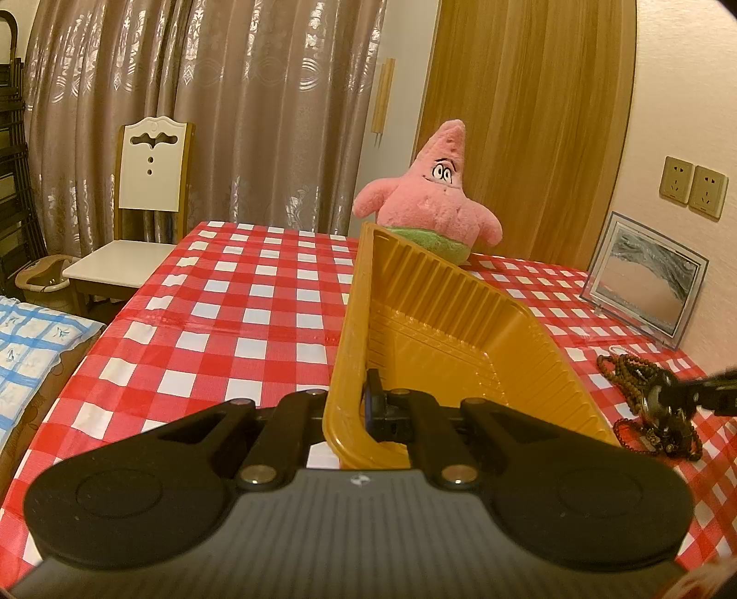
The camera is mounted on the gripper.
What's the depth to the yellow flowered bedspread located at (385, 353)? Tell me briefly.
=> There isn't a yellow flowered bedspread in this view.
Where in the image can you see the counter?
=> (221, 295)
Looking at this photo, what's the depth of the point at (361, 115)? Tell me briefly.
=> The point at (361, 115) appears at a camera distance of 123.3 cm.
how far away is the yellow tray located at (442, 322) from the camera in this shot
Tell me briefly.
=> In this image, the depth of the yellow tray located at (442, 322) is roughly 33.6 cm.
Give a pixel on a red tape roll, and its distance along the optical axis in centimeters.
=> No red tape roll in view, so I can't say.
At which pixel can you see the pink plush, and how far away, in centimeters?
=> (433, 193), 48.0 cm
